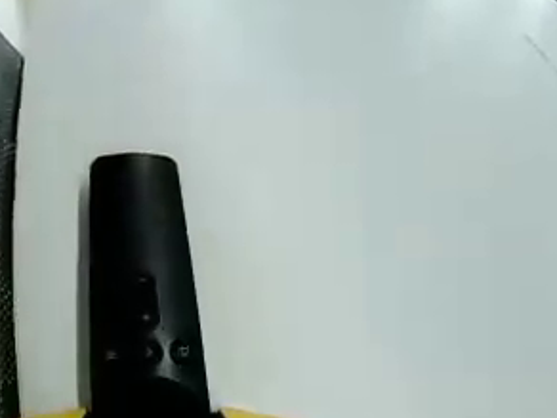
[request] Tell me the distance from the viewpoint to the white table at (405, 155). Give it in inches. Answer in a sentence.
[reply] Measured from the camera, the white table at (405, 155) is 8.7in away.
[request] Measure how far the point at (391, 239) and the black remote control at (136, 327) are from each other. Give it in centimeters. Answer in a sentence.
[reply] In the real scene, the point at (391, 239) and the black remote control at (136, 327) are separated by 12.2cm, point to point.
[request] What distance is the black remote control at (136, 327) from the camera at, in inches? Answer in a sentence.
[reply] Looking through the camera, the black remote control at (136, 327) is about 4.6in away.
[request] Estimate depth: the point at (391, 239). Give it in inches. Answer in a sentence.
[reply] Looking through the camera, the point at (391, 239) is about 7.3in away.
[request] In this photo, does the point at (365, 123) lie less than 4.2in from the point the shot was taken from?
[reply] No
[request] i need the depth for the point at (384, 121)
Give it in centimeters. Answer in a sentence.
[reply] The distance from the camera to the point at (384, 121) is 23.5cm.
